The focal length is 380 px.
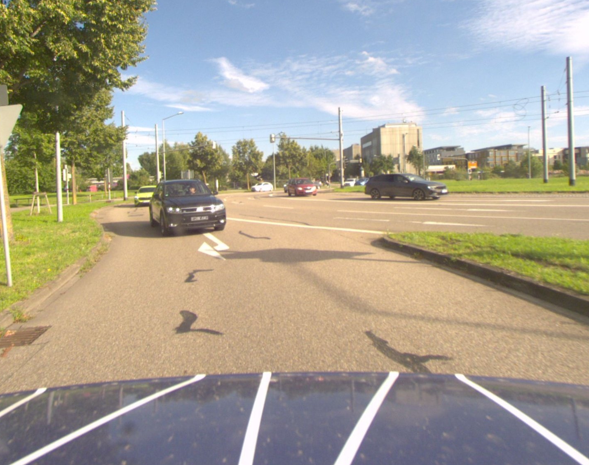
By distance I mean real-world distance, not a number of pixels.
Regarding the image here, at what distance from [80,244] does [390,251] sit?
787 cm

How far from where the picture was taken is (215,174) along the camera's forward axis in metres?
69.0

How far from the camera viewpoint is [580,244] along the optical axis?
860 cm

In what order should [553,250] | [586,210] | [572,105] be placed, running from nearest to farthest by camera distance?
[553,250] < [586,210] < [572,105]

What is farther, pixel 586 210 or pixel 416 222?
pixel 586 210

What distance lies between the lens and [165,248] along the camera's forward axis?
960 centimetres

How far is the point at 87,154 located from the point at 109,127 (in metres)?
3.38

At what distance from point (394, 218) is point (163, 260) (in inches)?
333

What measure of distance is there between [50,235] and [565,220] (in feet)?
52.9

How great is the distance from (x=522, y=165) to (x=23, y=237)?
3573 inches

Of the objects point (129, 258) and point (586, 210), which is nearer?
point (129, 258)

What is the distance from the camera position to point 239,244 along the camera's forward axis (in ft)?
32.2

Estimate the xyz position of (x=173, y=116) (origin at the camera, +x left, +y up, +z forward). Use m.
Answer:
(14.76, 14.08, 43.23)

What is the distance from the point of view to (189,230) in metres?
10.4

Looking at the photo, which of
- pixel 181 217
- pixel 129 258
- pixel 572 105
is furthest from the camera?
pixel 572 105

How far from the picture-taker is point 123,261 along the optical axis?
8209 mm

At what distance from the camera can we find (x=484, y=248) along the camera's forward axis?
7.22 metres

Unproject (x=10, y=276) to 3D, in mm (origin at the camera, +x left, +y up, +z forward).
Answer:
(5231, -794, 6679)

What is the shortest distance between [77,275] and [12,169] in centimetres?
7039

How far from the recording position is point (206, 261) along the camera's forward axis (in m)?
7.83

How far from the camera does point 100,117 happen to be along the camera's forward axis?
77.7 feet

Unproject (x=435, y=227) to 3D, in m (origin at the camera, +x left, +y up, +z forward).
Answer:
(-3.97, 0.18, 11.14)

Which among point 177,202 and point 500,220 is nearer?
point 177,202
